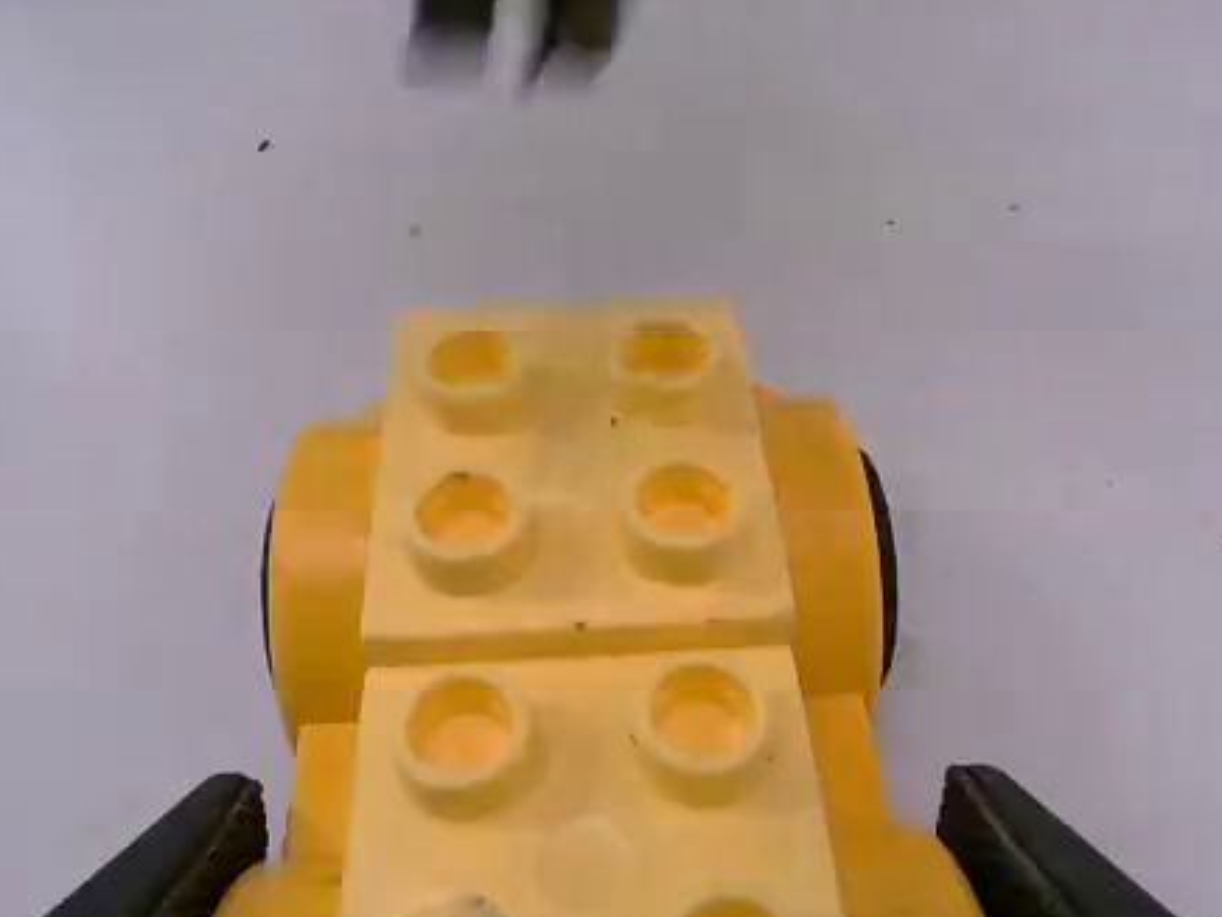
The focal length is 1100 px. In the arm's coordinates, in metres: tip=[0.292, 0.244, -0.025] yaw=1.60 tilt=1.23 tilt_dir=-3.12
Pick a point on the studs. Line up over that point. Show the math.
Studs: pixel (682, 514)
Where the gripper would land: (622, 836)
Offset right in the picture ≈ 0.004 m
Offset up in the picture ≈ 0.014 m
Picture right, in the arm's axes = (cos(yaw), sin(yaw)) = (cos(1.60), sin(1.60)) = (-0.029, 1.000)
Picture up, in the arm's axes = (-sin(yaw), cos(yaw)) = (-1.000, -0.029)
Move = offset right * picture right + offset up * picture up = 0.004 * (-0.029, 1.000) + 0.014 * (-1.000, -0.029) = (-0.014, 0.004) m
New position = tip + move = (0.292, 0.244) + (-0.014, 0.004) = (0.278, 0.248) m
Length of the move = sqrt((-0.014)^2 + 0.004^2) = 0.015 m
Lined up before the move (within 0.02 m)? 0.015 < 0.02, so yes
